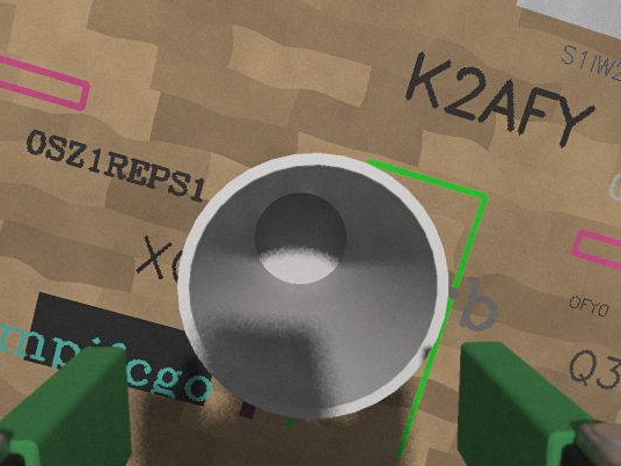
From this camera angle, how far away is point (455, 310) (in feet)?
0.817

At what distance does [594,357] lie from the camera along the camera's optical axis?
0.840ft

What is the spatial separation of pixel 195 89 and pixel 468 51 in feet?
0.432

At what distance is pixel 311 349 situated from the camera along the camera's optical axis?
0.554ft

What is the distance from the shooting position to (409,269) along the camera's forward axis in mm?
152

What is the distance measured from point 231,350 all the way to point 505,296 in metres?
0.162

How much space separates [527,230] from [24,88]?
0.829 ft

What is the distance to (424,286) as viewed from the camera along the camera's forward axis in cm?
14.0

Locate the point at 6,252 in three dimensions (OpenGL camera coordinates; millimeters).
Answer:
(-148, -9, -233)

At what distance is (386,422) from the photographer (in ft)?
0.834

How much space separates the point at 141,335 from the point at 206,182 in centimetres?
8.4

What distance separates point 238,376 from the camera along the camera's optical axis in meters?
0.135

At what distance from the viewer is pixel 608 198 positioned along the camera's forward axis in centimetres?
24.6

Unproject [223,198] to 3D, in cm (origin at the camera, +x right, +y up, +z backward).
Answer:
(-2.3, 0.9, -12.6)
